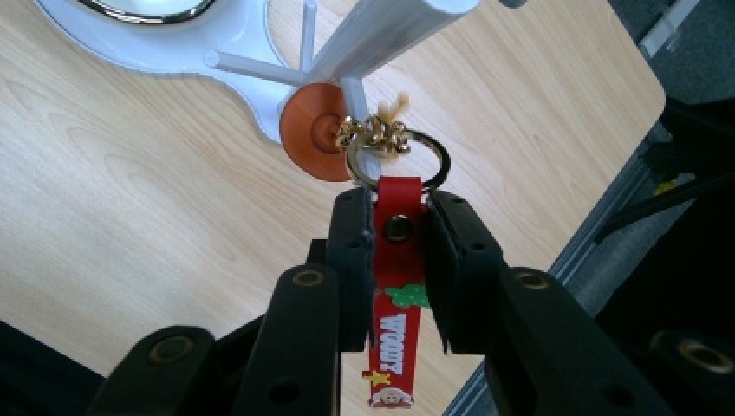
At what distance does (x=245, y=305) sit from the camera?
12.99 inches

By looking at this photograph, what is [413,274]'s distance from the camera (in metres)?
0.109

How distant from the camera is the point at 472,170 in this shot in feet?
1.274

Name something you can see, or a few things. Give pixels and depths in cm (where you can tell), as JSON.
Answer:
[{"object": "red keychain strap", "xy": [399, 286], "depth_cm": 11.1}, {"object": "orange disc", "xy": [314, 132]}]

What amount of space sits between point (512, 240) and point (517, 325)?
1.240 ft

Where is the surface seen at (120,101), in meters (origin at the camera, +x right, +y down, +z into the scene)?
(-0.187, -0.081, 0.285)

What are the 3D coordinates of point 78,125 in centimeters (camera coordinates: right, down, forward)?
(-21.4, -6.1, 27.8)

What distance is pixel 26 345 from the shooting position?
0.970 feet

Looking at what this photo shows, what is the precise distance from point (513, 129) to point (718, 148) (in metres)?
1.213

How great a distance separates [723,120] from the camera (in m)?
1.134

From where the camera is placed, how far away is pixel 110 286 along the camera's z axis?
0.295 m

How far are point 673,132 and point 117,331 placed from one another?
64.33 inches

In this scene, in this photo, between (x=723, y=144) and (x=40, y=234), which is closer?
(x=40, y=234)

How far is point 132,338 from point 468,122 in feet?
1.182

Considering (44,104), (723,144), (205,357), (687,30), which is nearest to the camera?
(205,357)

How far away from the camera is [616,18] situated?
420 mm

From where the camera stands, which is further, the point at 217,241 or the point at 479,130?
the point at 479,130

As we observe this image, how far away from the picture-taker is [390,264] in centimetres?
10.7
